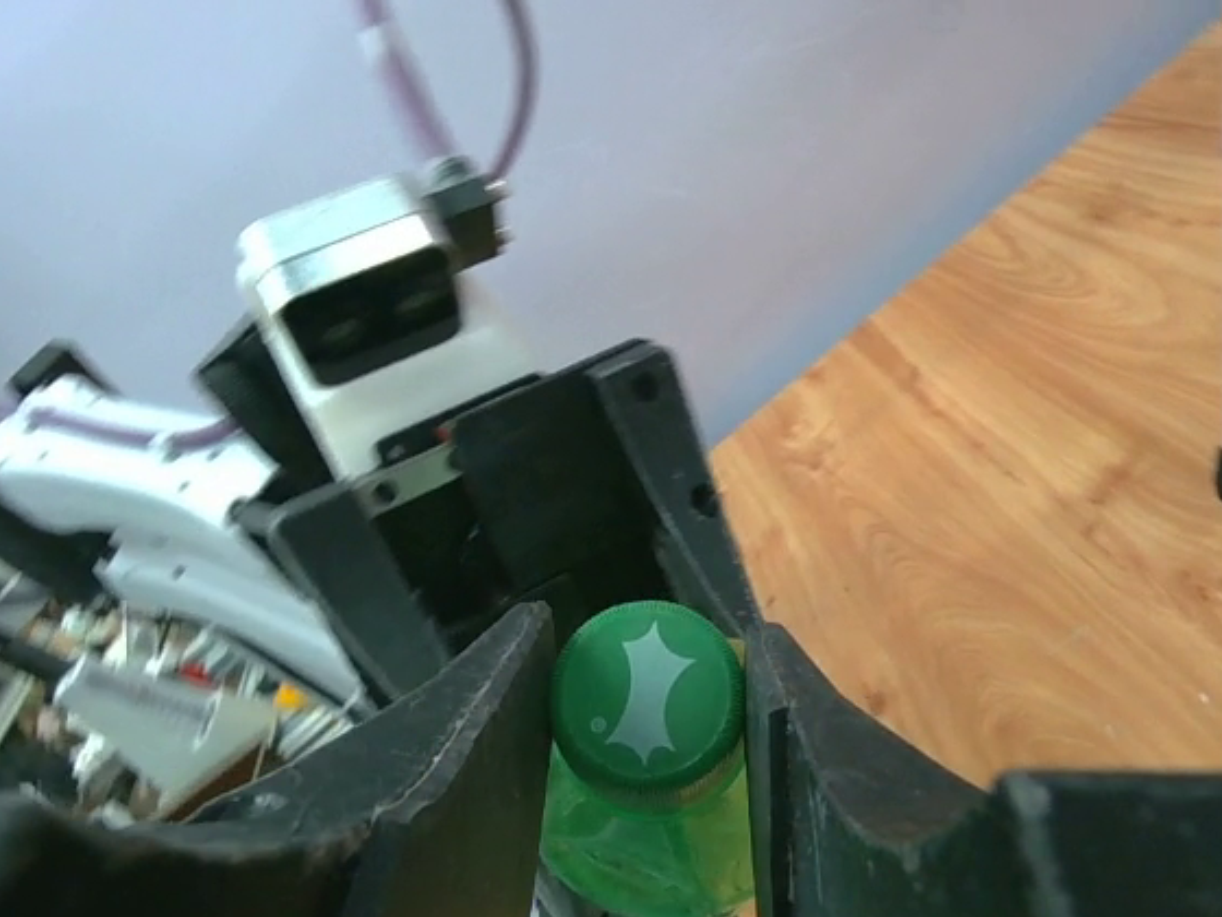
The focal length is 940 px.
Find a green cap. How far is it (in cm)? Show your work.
Location: (647, 671)
Opposite edges: (648, 601), (648, 791)
Span in pixels = 791 - 601 = 190 px
Physical span ~ 2.7 cm
Distance from the camera = focal length * physical span / span in pixels = 940 * 2.7 / 190 = 13.4 cm
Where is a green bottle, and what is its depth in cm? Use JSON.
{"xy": [647, 846], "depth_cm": 15.9}
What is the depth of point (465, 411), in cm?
23.8
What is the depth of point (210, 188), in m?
0.66
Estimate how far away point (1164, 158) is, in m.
0.64
